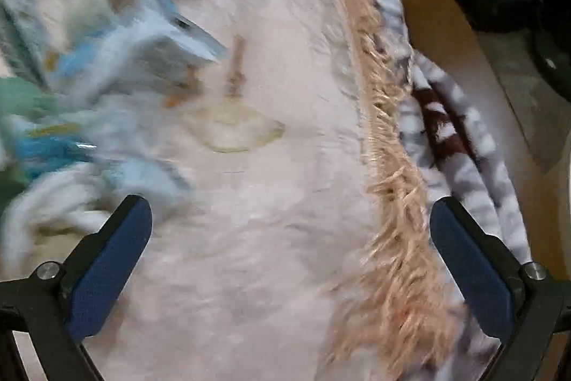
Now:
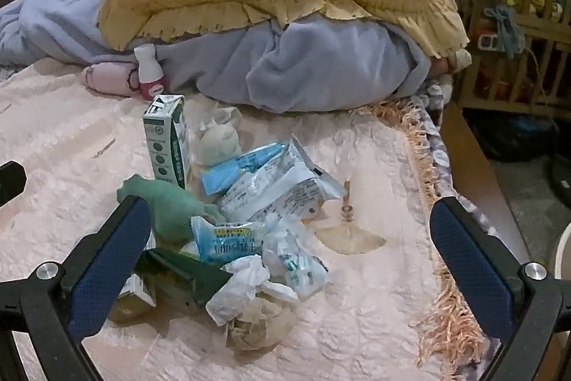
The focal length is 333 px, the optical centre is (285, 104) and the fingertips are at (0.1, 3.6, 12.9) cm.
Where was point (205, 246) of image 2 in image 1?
[22, 157]
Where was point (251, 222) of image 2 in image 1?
[84, 113]
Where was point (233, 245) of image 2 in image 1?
[46, 151]
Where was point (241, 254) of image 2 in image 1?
[61, 165]
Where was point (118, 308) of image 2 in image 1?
out of view
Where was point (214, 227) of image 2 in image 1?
[28, 127]
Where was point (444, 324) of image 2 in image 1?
[381, 295]
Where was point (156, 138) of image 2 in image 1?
out of view
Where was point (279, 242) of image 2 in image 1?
[105, 141]
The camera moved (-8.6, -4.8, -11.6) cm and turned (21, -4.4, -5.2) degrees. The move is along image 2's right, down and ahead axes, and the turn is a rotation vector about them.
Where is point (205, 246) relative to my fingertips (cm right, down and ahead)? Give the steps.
In image 1: (22, 157)
Lens distortion: too large to triangulate
Depth ≈ 26.5 cm
Right of the camera ≈ -7.0 cm
Down from the camera ≈ 12.3 cm
Offset = (right, down, depth) − fingertips = (-7.0, 12.3, 26.5) − (0.1, 3.6, 12.9) = (-7.1, 8.7, 13.6) cm
Between the fingers? no
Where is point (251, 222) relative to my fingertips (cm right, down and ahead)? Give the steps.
In image 1: (84, 113)
Lens distortion: too large to triangulate
Depth ≈ 29.5 cm
Right of the camera ≈ -3.2 cm
Down from the camera ≈ 10.9 cm
Offset = (right, down, depth) − fingertips = (-3.2, 10.9, 29.5) − (0.1, 3.6, 12.9) = (-3.3, 7.3, 16.6) cm
Between the fingers? no
